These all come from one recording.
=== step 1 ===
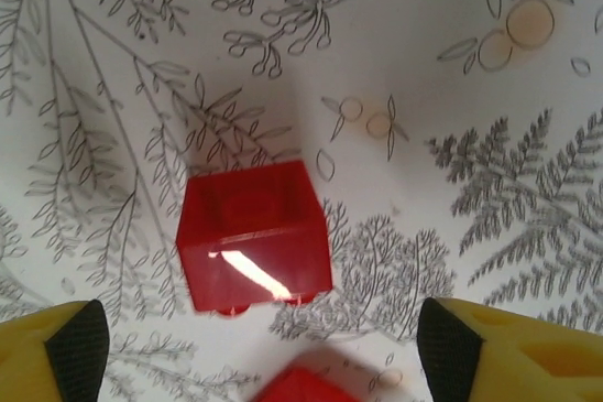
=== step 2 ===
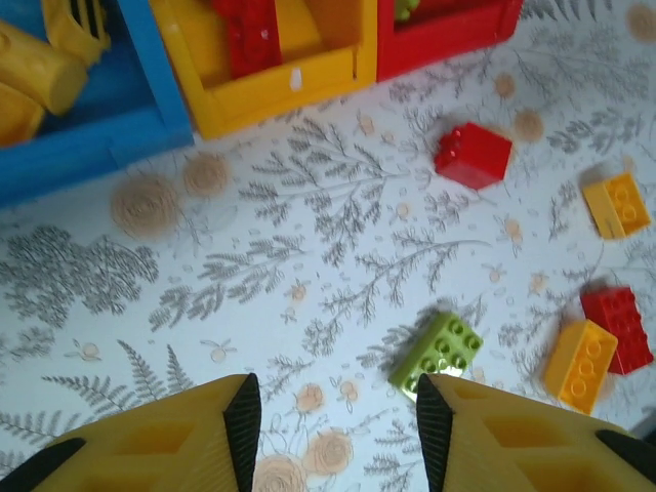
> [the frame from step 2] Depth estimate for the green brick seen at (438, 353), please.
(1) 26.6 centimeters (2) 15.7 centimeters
(1) 26.6 centimeters
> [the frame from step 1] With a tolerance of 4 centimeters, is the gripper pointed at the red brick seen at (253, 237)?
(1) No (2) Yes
(2) Yes
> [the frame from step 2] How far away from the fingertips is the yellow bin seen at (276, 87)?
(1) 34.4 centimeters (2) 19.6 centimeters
(2) 19.6 centimeters
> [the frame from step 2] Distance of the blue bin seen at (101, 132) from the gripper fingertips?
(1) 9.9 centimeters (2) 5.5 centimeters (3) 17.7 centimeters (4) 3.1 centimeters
(3) 17.7 centimeters
